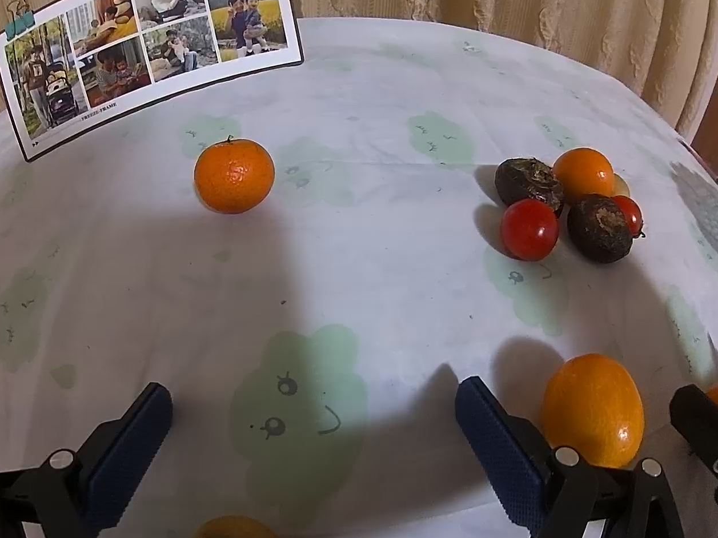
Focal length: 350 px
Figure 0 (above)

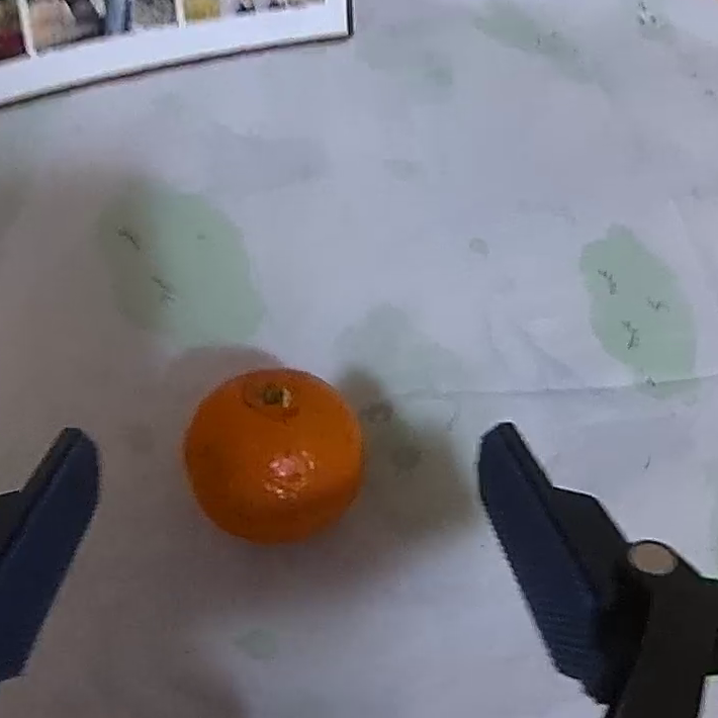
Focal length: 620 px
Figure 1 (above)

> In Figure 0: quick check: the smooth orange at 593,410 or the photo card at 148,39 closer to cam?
the smooth orange
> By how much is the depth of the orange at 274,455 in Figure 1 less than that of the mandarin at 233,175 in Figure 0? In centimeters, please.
3.3 cm
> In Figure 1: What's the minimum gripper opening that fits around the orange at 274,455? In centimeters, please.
3.8 cm
